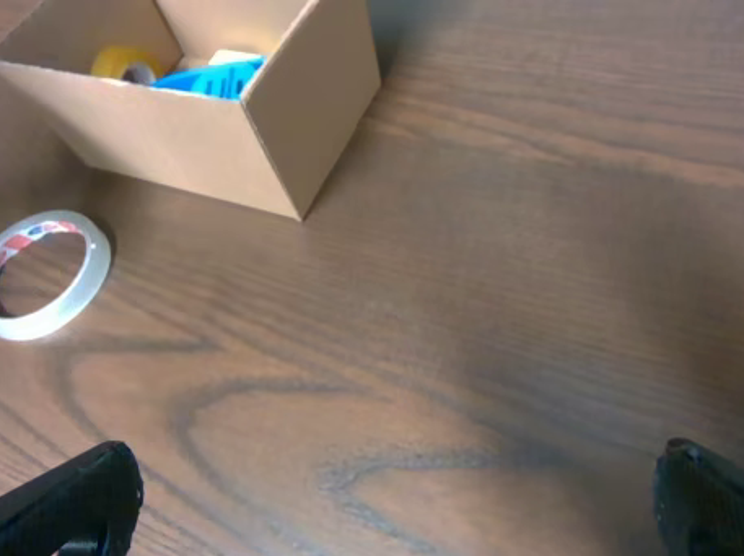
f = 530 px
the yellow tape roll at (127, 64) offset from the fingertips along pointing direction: 13.5 inches
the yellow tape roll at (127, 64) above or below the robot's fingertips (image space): above
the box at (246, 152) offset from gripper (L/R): 3.2 inches left
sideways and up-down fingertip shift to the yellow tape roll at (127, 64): 7.7 inches left / 2.5 inches up
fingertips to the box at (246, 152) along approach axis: 8.9 inches
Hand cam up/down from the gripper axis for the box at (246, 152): up
